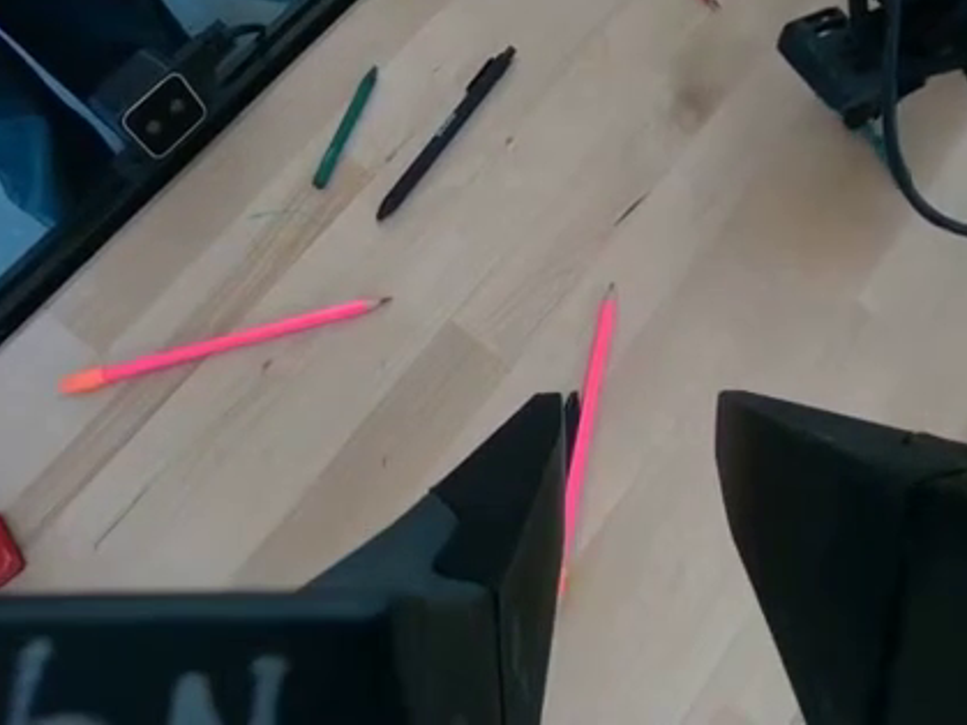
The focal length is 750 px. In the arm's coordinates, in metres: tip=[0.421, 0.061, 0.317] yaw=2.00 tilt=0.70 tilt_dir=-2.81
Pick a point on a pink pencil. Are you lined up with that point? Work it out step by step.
Pink pencil: at (95, 377)
Going straight down, the gripper lands at: (551, 535)
Error right in the picture ≈ -0.257 m
Error up in the picture ≈ 0.081 m
Picture right, in the arm's axes = (cos(yaw), sin(yaw)) = (cos(2.00), sin(2.00)) = (-0.416, 0.909)
Picture up, in the arm's axes = (-sin(yaw), cos(yaw)) = (-0.909, -0.416)
Move = error right * picture right + error up * picture up = -0.257 * (-0.416, 0.909) + 0.081 * (-0.909, -0.416) = (0.033, -0.267) m
Target = tip + move = (0.421, 0.061) + (0.033, -0.267) = (0.454, -0.206) m
Distance to move = sqrt(0.033^2 + (-0.267)^2) = 0.269 m
Lined up (within 0.02 m)? 0.269 >= 0.02, so no
